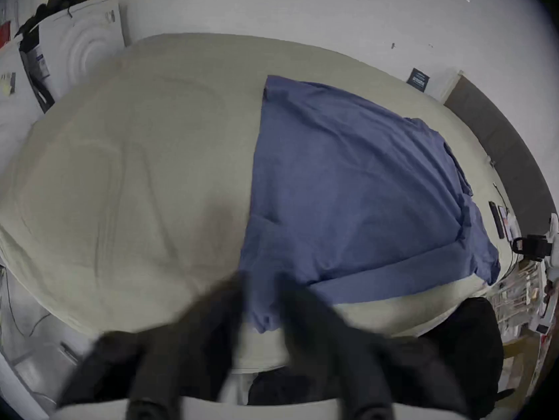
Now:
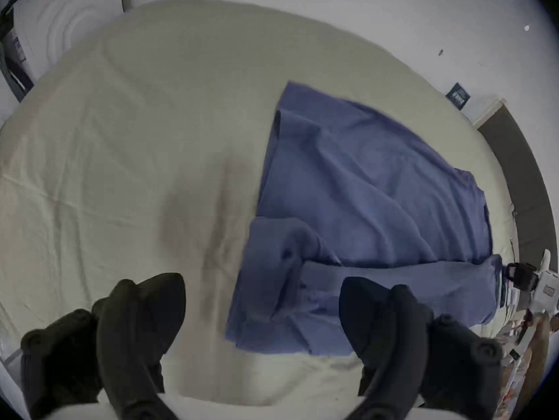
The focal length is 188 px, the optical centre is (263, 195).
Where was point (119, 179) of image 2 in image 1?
[177, 123]
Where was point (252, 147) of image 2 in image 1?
[256, 106]
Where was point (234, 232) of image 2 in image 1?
[253, 138]
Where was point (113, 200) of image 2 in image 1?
[174, 132]
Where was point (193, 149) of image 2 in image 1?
[222, 108]
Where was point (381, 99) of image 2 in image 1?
[336, 83]
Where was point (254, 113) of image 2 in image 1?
[253, 92]
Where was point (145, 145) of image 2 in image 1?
[192, 108]
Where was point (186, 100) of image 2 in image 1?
[211, 88]
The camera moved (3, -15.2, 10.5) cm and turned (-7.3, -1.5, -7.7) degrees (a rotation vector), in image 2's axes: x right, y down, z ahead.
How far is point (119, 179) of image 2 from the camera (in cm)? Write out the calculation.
Match in image 1: (177, 123)
Lens distortion: too large to triangulate
Depth by eye ~ 15.3 cm
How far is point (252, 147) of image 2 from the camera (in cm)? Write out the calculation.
Match in image 1: (256, 106)
Lens distortion: too large to triangulate
Depth by eye ~ 19.1 cm
